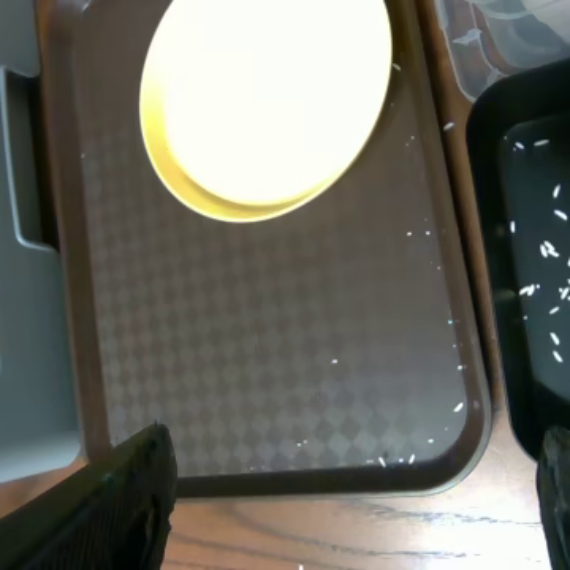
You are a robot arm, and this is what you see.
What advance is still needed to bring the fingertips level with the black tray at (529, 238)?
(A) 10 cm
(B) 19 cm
(B) 19 cm
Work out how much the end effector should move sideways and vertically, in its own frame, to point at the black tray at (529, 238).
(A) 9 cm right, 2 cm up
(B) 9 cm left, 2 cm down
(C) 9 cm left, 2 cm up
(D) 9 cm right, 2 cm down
(D) 9 cm right, 2 cm down
